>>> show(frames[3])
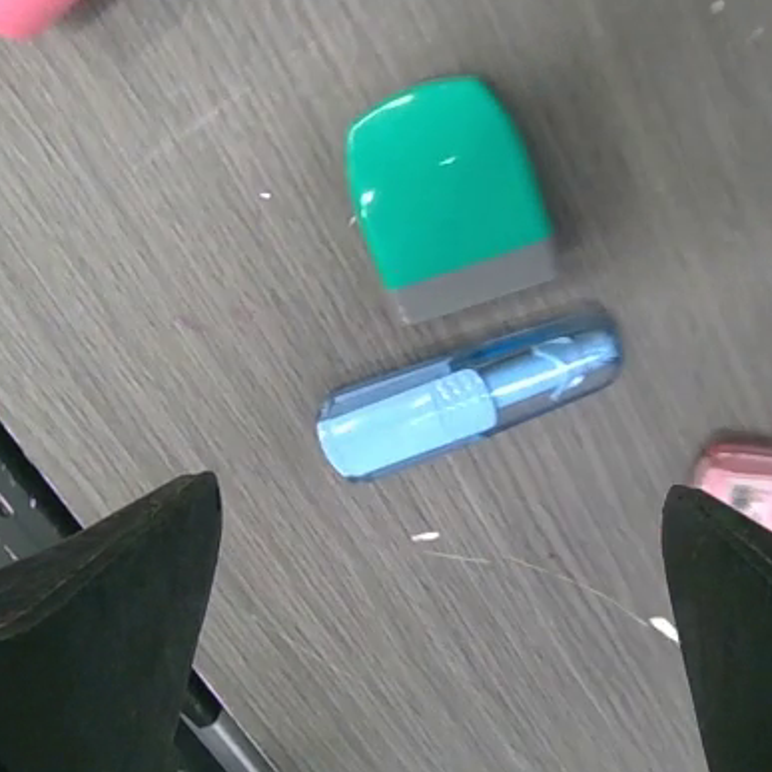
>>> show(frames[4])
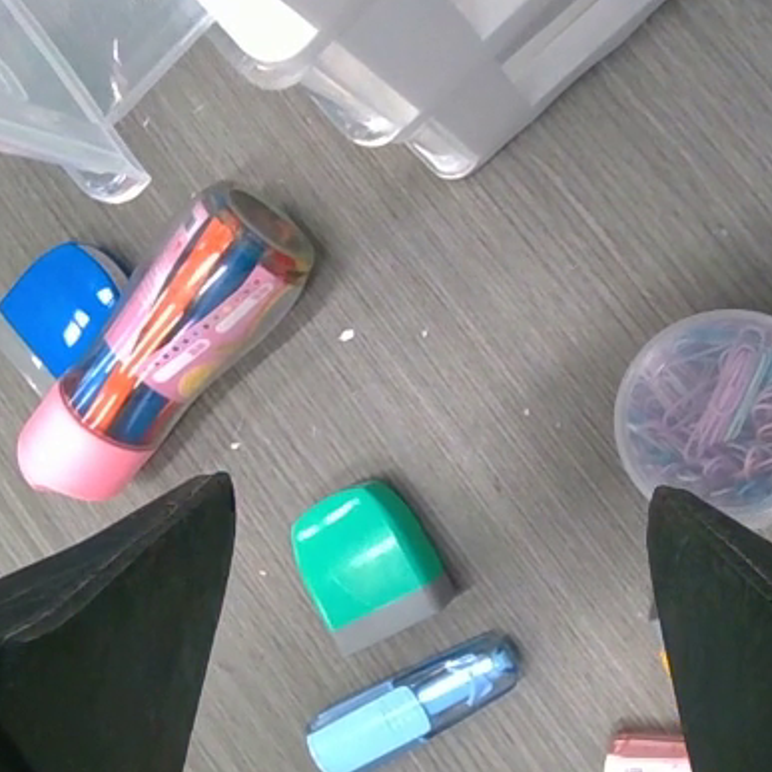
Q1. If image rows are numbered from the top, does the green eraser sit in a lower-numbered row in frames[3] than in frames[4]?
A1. yes

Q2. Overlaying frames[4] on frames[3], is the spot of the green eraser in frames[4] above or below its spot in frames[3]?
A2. below

